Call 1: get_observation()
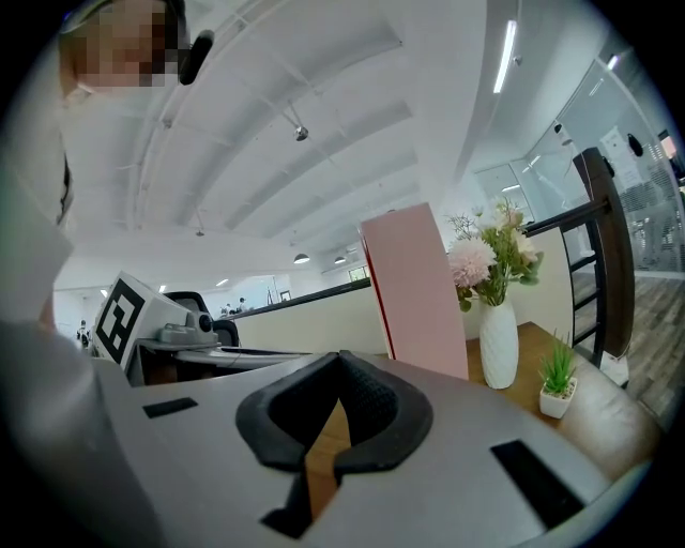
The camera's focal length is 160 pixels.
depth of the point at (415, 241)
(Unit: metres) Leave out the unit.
0.1
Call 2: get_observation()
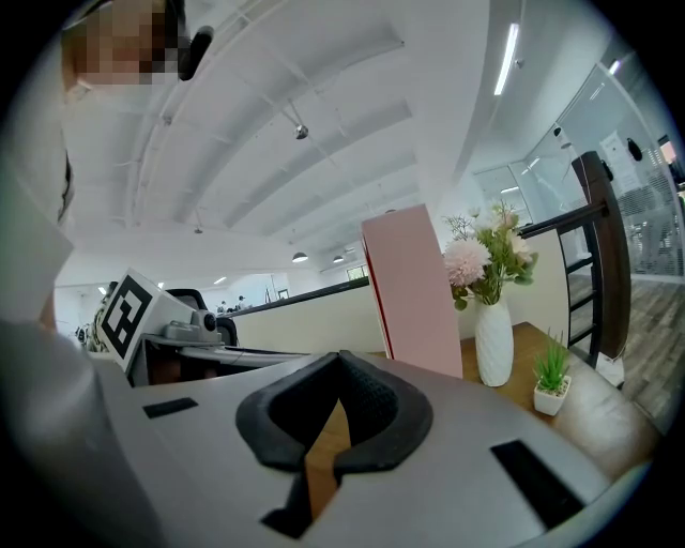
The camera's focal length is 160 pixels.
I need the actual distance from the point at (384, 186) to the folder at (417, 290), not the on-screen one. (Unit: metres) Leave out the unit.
4.6
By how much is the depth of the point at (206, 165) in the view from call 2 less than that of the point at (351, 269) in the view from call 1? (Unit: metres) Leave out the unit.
4.0
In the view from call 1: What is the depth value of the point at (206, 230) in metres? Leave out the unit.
3.2
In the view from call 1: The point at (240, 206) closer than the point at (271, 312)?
no
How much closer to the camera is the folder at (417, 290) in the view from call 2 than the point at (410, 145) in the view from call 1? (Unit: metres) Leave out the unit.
2.7
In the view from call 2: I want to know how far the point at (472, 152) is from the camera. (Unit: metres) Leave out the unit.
1.5
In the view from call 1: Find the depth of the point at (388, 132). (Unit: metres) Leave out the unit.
2.5
